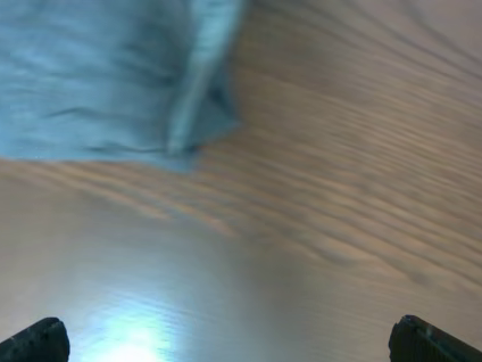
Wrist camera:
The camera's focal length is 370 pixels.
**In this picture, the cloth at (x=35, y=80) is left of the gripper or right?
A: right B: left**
B

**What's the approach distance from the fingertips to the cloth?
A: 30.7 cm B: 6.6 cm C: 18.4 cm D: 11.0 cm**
C

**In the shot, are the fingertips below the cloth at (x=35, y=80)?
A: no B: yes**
B

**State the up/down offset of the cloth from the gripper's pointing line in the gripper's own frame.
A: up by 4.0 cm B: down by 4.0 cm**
A

